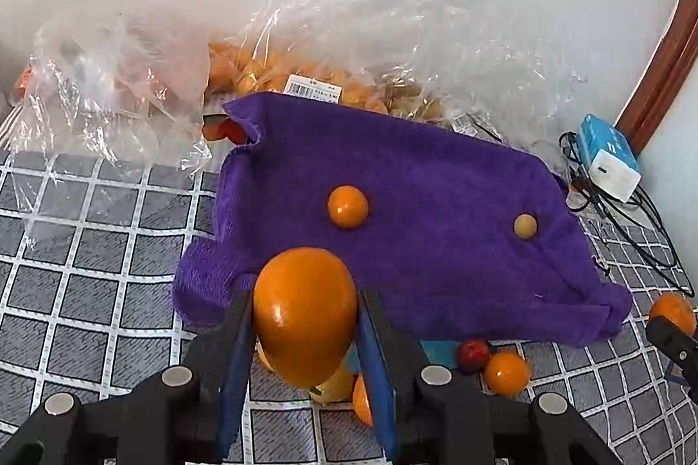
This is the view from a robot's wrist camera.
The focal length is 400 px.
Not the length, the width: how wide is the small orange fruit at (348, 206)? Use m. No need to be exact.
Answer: About 0.03 m
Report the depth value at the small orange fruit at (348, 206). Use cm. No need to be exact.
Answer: About 29 cm
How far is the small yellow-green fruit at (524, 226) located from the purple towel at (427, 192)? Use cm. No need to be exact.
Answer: About 10 cm
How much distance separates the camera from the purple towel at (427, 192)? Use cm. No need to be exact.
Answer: About 36 cm
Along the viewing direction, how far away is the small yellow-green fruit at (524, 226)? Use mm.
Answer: About 337 mm
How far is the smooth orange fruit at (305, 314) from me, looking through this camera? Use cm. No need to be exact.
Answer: About 10 cm
